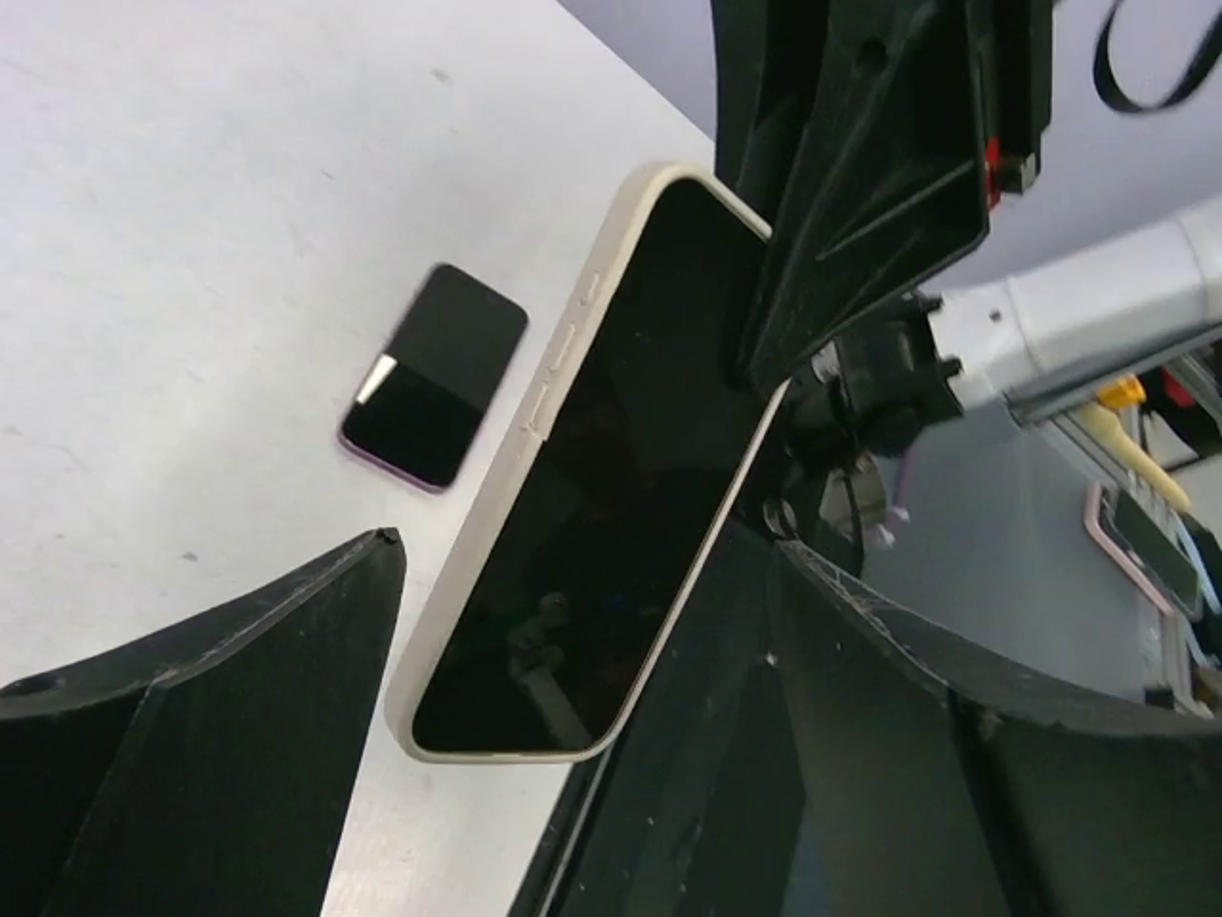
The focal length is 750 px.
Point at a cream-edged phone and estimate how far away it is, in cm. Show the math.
Location: (621, 463)
Edges: (482, 760), (741, 204)
Size in the image = √((741 - 482)² + (760 - 204)²) = 613 px
True size ≈ 14.4 cm
Depth = focal length · true size / size in the image = 750 · 14.4 / 613 = 17.6 cm
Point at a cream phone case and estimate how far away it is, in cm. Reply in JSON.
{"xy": [631, 211], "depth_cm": 15.8}
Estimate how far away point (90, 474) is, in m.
0.34
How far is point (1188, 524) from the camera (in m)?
1.09
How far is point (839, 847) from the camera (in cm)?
10.3
